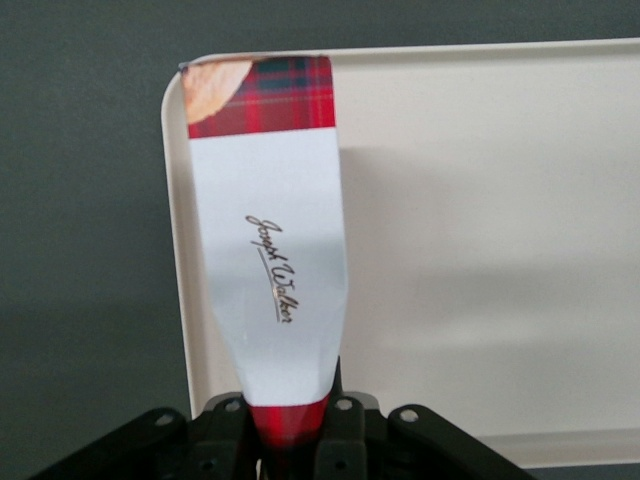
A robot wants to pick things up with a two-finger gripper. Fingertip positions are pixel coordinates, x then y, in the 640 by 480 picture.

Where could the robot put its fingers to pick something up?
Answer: [[164, 283], [207, 285]]

